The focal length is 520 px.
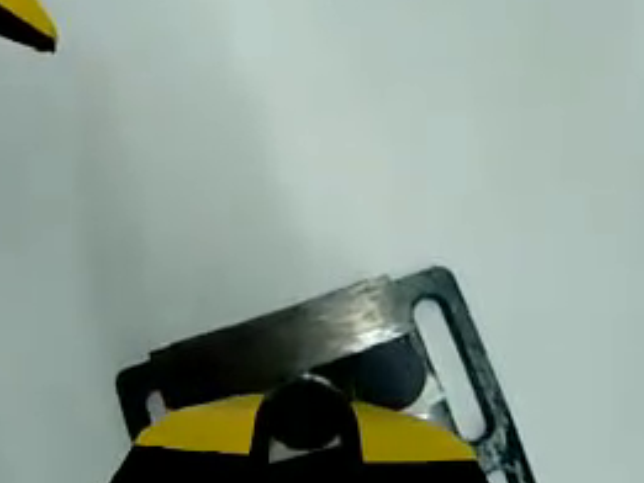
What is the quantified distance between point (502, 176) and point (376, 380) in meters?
0.12

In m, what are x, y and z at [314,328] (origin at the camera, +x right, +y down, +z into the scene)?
(-0.002, 0.027, 0.157)

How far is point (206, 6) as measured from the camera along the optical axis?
0.817 feet

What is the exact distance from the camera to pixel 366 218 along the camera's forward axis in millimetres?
214

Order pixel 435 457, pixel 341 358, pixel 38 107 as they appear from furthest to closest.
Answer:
1. pixel 38 107
2. pixel 341 358
3. pixel 435 457

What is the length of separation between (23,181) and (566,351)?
0.25 m

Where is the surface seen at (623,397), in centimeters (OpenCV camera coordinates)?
(12.5, 7.1, 18.8)

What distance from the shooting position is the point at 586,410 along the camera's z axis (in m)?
0.19

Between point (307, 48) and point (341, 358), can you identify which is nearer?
point (341, 358)

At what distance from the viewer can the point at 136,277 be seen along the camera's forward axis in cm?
20.8

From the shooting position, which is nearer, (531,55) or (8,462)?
(8,462)

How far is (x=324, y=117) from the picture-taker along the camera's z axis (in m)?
0.23

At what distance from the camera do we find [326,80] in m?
0.23

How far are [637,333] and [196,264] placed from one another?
190mm

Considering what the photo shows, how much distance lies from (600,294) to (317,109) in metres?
0.15

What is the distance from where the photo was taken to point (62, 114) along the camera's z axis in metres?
0.23

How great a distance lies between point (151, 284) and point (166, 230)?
0.079 ft

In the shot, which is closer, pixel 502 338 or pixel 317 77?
pixel 502 338

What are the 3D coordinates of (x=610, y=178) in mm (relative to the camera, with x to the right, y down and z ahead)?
(134, -24, 215)

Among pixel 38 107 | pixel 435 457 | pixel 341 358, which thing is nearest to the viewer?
pixel 435 457

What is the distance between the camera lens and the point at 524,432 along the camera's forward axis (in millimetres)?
187

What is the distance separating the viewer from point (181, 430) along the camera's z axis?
9.1 centimetres

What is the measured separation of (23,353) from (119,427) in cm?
5.5
